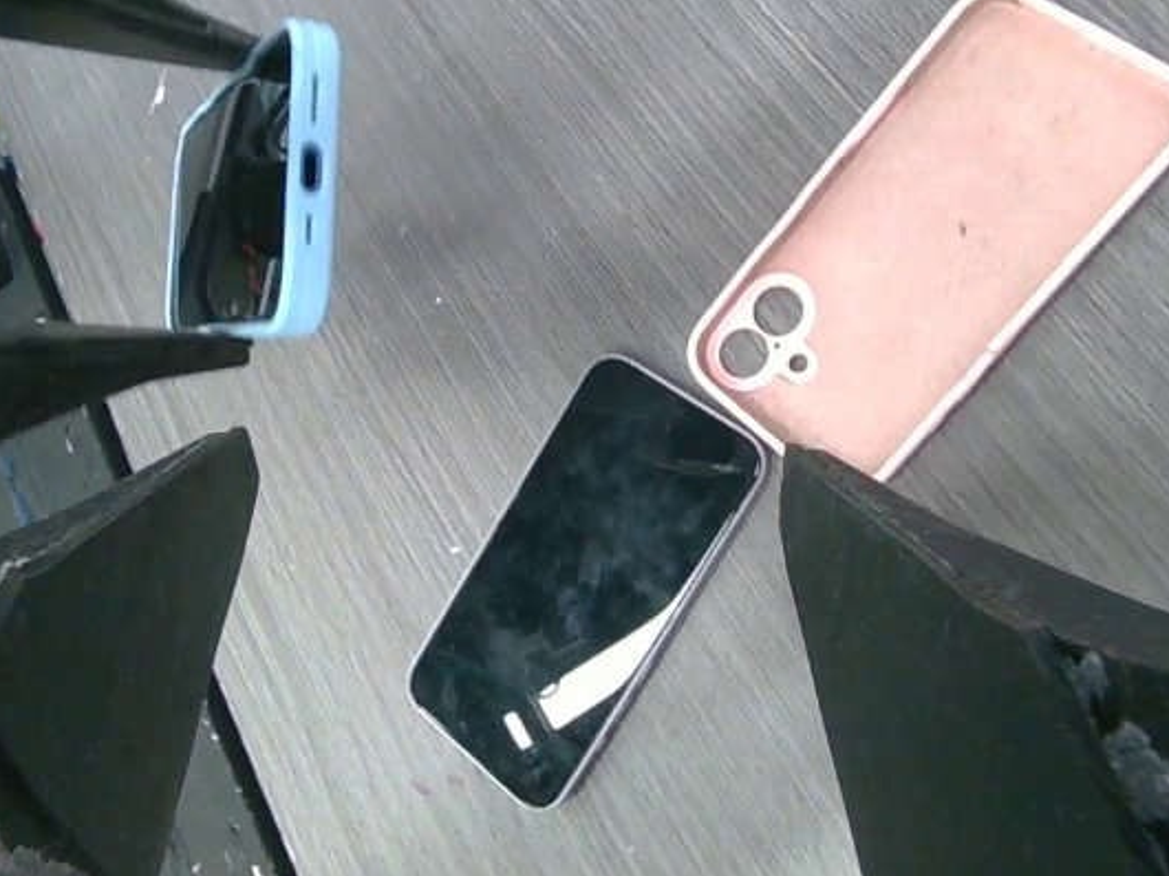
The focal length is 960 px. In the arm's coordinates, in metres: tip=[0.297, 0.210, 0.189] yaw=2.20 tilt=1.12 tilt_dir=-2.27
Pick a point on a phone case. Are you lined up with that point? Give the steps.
Phone case: pixel (1015, 140)
Going straight down, the gripper lands at: (763, 496)
Offset right in the image ~ 0.080 m
Offset up in the image ~ 0.104 m
Image right, in the arm's axes = (cos(yaw), sin(yaw)) = (cos(2.20), sin(2.20)) = (-0.589, 0.808)
Image up, in the arm's axes = (-sin(yaw), cos(yaw)) = (-0.808, -0.589)
Move = offset right * image right + offset up * image up = 0.080 * (-0.589, 0.808) + 0.104 * (-0.808, -0.589) = (-0.131, 0.003) m
New position = tip + move = (0.297, 0.210) + (-0.131, 0.003) = (0.166, 0.213) m
Length of the move = sqrt((-0.131)**2 + 0.003**2) = 0.131 m
Lined up (within 0.02 m)? 0.131 >= 0.02, so no
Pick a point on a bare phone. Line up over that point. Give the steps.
Bare phone: pixel (638, 488)
Going straight down, the gripper lands at: (763, 496)
Offset right in the image ~ -0.041 m
Offset up in the image ~ 0.003 m
Image right, in the arm's axes = (cos(yaw), sin(yaw)) = (cos(2.20), sin(2.20)) = (-0.589, 0.808)
Image up, in the arm's axes = (-sin(yaw), cos(yaw)) = (-0.808, -0.589)
Move = offset right * image right + offset up * image up = -0.041 * (-0.589, 0.808) + 0.003 * (-0.808, -0.589) = (0.022, -0.035) m
New position = tip + move = (0.297, 0.210) + (0.022, -0.035) = (0.319, 0.175) m
Length of the move = sqrt(0.022**2 + (-0.035)**2) = 0.041 m
Already lined up (within 0.02 m)? 0.041 >= 0.02, so no
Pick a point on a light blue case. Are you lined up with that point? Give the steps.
Light blue case: pixel (314, 109)
Going straight down, the gripper lands at: (763, 496)
Offset right in the image ~ -0.067 m
Offset up in the image ~ 0.083 m
Image right, in the arm's axes = (cos(yaw), sin(yaw)) = (cos(2.20), sin(2.20)) = (-0.589, 0.808)
Image up, in the arm's axes = (-sin(yaw), cos(yaw)) = (-0.808, -0.589)
Move = offset right * image right + offset up * image up = -0.067 * (-0.589, 0.808) + 0.083 * (-0.808, -0.589) = (-0.028, -0.103) m
New position = tip + move = (0.297, 0.210) + (-0.028, -0.103) = (0.269, 0.107) m
Length of the move = sqrt((-0.028)**2 + (-0.103)**2) = 0.107 m
Lined up (within 0.02 m)? 0.107 >= 0.02, so no
